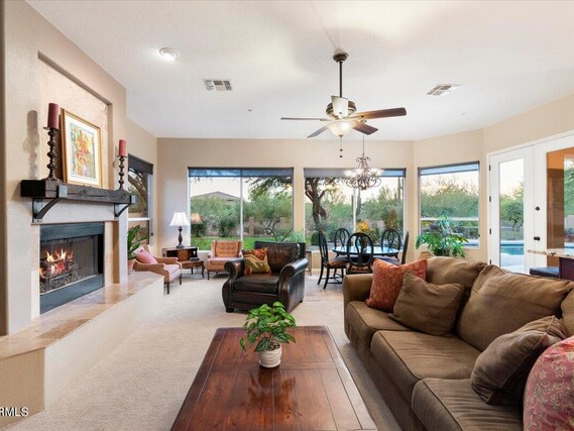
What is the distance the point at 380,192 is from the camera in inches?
278

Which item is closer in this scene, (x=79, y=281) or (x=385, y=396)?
(x=385, y=396)

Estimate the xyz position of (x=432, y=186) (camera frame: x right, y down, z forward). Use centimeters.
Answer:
(318, -64, 680)

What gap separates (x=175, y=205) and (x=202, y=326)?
372 centimetres

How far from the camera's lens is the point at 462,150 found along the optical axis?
6254 mm

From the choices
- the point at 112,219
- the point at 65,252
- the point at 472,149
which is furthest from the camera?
the point at 472,149

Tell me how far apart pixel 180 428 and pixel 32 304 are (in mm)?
2070

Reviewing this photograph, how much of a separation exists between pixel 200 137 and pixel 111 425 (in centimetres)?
562

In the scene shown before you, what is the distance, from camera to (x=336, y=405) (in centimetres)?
147

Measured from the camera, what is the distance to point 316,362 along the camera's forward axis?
6.20 feet

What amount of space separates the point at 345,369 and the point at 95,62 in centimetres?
386

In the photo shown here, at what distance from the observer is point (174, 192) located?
6598mm

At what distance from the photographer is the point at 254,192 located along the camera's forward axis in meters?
6.90

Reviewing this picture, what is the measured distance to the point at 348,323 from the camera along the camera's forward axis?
2.95 m

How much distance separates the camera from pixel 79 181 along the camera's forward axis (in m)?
3.05

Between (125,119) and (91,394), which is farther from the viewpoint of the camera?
(125,119)

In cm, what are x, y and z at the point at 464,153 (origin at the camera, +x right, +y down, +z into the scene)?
(355, -123, 623)

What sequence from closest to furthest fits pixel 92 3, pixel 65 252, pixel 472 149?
pixel 92 3, pixel 65 252, pixel 472 149

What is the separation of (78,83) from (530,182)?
6474 millimetres

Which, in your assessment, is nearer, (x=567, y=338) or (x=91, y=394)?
(x=567, y=338)

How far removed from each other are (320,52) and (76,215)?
296 cm

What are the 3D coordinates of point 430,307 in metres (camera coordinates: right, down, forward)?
(1.06, 0.68, 2.30)

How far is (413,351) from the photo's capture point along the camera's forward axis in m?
1.95
